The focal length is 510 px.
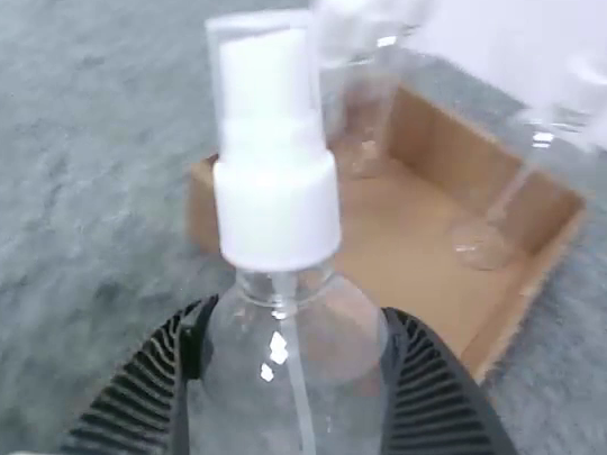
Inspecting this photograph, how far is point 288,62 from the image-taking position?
88mm

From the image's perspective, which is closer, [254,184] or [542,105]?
[254,184]

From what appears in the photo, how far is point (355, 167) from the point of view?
0.331m

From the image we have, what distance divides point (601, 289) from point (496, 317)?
0.306 feet

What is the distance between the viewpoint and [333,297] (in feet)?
0.375

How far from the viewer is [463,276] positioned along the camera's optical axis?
0.295 m

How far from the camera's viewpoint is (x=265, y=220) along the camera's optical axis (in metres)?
0.097

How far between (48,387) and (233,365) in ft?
0.489

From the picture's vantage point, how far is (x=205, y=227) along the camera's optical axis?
26.2 centimetres

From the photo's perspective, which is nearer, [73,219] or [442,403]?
[442,403]

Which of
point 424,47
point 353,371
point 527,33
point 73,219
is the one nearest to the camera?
point 353,371

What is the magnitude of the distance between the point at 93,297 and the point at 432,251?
0.617ft

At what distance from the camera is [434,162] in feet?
1.069

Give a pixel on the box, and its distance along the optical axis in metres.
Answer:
(415, 228), 0.311 metres

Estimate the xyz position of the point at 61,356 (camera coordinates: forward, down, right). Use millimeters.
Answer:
(229, 58, -109)

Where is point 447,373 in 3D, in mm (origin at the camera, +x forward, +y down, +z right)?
(100, 28, 28)

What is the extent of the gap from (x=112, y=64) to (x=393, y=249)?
0.233 metres

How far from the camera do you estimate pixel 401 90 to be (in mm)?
309
